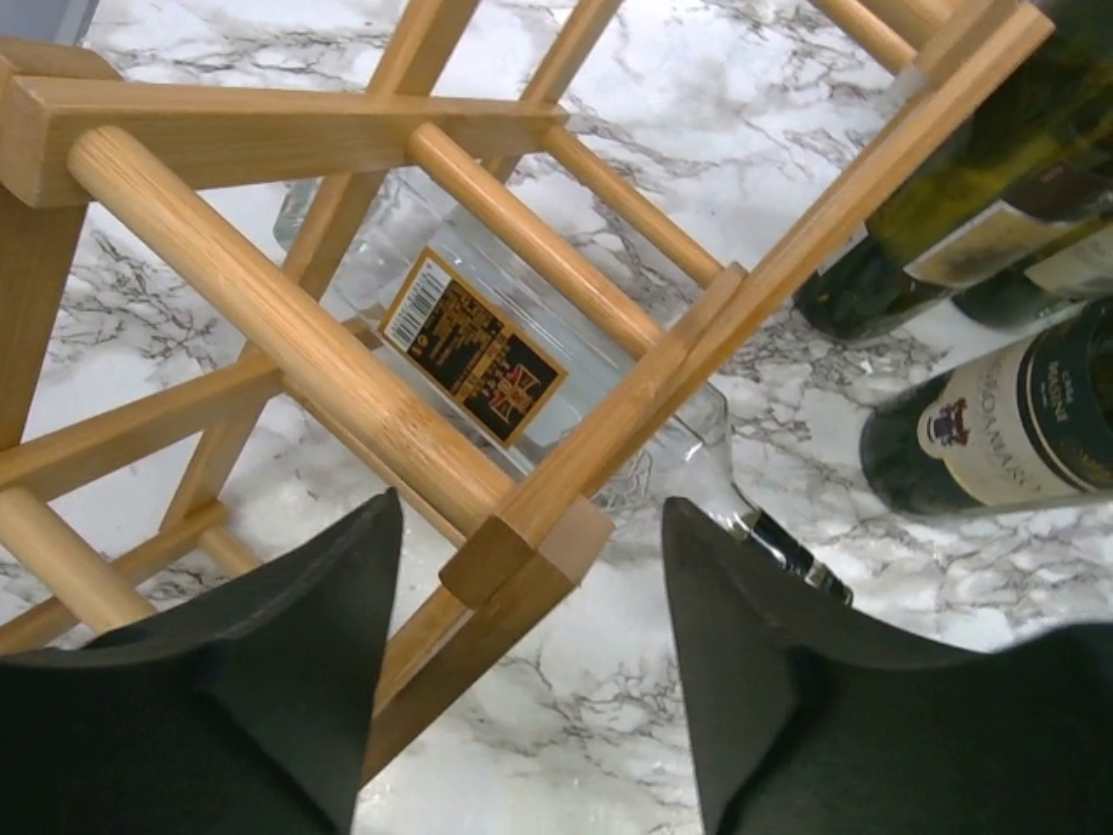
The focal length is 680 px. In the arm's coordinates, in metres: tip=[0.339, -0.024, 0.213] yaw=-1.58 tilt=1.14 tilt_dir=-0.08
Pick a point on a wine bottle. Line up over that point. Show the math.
Wine bottle: at (1068, 270)
Spot straight below the gripper: (531, 512)
Offset right in the picture ≈ 0.284 m
Offset up in the picture ≈ 0.142 m
Picture right, in the arm's axes = (cos(yaw), sin(yaw)) = (cos(-1.58), sin(-1.58)) = (-0.009, -1.000)
Picture up, in the arm's axes = (-sin(yaw), cos(yaw)) = (1.000, -0.009)
Move = offset right · picture right + offset up · picture up = 0.284 · (-0.009, -1.000) + 0.142 · (1.000, -0.009) = (0.139, -0.285) m
Goal = tip + move = (0.339, -0.024) + (0.139, -0.285) = (0.478, -0.309) m
Length of the move = √(0.139² + (-0.285)²) = 0.317 m
Lined up to begin with (within 0.02 m)? 0.317 ≥ 0.02, so no
